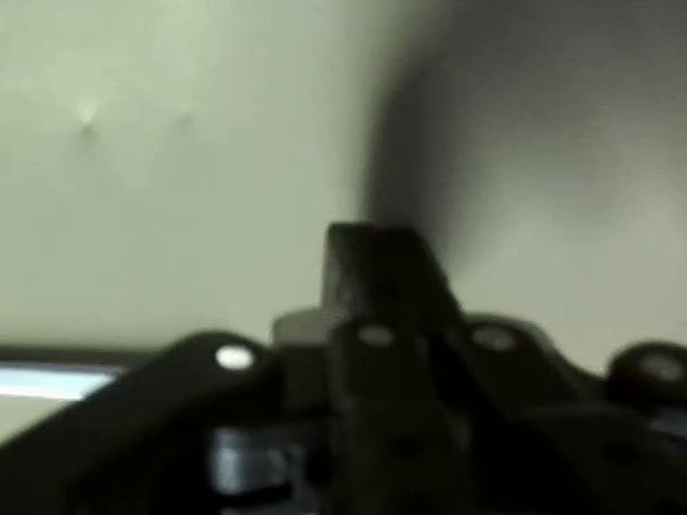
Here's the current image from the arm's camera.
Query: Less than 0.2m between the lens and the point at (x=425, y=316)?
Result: yes
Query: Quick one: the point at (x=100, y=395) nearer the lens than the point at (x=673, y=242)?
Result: yes
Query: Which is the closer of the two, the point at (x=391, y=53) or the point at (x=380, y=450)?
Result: the point at (x=380, y=450)
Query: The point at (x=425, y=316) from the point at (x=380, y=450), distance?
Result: 0.043m
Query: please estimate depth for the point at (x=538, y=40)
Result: 0.204m
